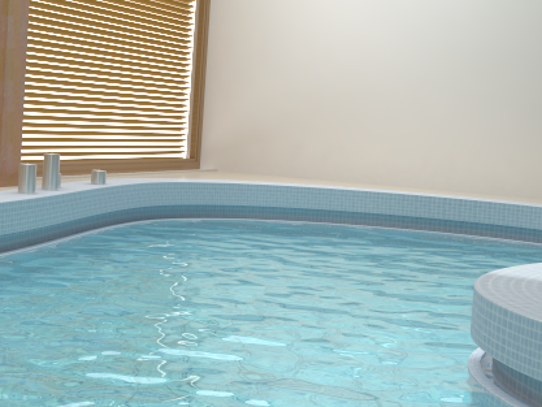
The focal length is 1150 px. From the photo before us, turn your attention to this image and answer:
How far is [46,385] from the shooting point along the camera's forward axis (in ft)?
13.1

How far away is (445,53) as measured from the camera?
1283cm

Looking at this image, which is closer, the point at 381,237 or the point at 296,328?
the point at 296,328

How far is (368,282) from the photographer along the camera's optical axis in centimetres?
699

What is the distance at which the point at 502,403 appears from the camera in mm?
4114

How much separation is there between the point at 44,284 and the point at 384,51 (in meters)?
7.67

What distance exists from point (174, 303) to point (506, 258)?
3.81m

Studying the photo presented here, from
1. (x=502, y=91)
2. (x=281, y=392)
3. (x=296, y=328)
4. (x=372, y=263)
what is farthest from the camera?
(x=502, y=91)

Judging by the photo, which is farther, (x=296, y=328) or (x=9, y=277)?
(x=9, y=277)

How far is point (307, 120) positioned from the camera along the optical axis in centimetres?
1344

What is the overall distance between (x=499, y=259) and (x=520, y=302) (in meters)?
4.49

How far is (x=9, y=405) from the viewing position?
3.70 metres

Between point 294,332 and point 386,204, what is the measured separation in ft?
18.1

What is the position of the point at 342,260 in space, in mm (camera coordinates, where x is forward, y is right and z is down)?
(7998, 498, 397)

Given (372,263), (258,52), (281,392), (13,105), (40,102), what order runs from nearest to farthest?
(281,392)
(372,263)
(13,105)
(40,102)
(258,52)

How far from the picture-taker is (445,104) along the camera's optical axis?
1286cm

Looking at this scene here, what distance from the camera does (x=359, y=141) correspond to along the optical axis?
13.2m

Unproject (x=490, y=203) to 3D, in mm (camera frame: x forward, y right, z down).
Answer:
(10319, 1982, 0)

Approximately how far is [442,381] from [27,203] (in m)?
3.77

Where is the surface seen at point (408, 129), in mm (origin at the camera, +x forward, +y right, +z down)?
(13020, 1566, -841)

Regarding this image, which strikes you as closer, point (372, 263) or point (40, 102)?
point (372, 263)

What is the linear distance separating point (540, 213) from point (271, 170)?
4.31 metres

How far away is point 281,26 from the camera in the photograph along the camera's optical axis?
13.5 meters
